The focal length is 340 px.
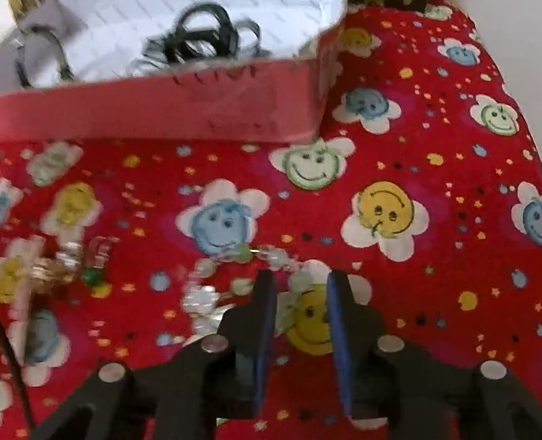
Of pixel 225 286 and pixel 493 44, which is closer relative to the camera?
pixel 225 286

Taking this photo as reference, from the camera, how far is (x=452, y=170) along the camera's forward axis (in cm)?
15.5

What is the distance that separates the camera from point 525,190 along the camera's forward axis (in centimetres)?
14.4

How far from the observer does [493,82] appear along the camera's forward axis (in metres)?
0.191

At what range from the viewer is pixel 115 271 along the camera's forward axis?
146 millimetres

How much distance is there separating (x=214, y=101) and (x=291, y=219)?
0.214 feet

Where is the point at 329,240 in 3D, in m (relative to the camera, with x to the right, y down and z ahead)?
(0.025, 0.009, 0.145)

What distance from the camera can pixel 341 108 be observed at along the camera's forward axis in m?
0.183

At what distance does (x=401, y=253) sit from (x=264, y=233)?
0.060m

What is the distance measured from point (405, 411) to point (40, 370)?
0.152m

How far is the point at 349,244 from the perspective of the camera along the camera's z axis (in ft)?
0.468

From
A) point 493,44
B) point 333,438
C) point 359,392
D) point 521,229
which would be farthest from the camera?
point 493,44

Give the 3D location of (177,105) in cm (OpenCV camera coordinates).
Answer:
(-4.6, -5.4, 15.4)

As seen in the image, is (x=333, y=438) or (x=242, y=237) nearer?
(x=333, y=438)

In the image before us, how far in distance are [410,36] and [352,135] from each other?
0.128 metres

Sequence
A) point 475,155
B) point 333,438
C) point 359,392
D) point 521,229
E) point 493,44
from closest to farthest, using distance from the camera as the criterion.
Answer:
point 359,392 → point 333,438 → point 521,229 → point 475,155 → point 493,44

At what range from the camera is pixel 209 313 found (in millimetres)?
134

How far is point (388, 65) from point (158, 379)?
219mm

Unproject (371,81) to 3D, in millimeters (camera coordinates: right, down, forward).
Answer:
(62, -86, 194)

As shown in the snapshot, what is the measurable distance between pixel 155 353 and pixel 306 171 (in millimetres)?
107

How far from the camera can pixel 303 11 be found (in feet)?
0.799

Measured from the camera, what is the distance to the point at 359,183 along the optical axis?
0.513ft

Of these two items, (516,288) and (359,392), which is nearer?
(359,392)
